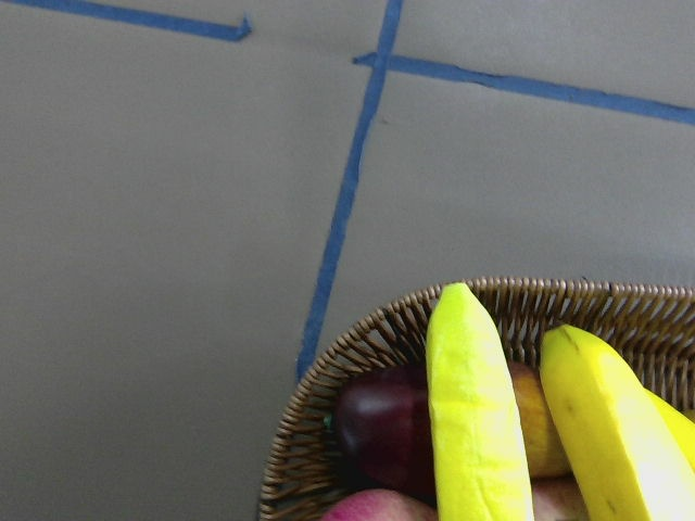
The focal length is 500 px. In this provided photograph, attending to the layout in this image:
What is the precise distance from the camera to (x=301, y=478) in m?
0.258

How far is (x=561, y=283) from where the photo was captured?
23.8 centimetres

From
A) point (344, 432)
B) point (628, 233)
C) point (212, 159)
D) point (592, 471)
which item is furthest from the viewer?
point (212, 159)

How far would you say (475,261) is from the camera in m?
0.290

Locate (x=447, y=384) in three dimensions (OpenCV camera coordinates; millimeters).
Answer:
(39, 50, 198)

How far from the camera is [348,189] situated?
301mm

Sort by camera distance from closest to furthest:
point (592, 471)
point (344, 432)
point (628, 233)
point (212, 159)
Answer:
point (592, 471) < point (344, 432) < point (628, 233) < point (212, 159)

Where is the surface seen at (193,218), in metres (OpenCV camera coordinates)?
(-0.095, -0.025, 0.309)

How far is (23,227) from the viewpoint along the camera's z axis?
1.046 feet

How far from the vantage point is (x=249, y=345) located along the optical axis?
0.299 metres

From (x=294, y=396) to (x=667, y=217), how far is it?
22.8cm

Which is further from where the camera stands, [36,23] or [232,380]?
[36,23]

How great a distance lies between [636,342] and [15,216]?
1.232ft

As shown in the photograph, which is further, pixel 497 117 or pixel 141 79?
pixel 141 79

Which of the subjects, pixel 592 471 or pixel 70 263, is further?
pixel 70 263

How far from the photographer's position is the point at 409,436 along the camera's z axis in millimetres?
223

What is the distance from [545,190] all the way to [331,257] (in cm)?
13.0

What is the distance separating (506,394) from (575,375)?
0.038m

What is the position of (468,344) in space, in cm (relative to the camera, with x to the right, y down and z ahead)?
(4.8, 3.5, 20.3)

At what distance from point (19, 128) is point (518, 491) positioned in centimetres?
35.3

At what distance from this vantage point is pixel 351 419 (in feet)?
0.767

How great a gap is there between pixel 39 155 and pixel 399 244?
237mm

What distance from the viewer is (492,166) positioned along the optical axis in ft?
0.965
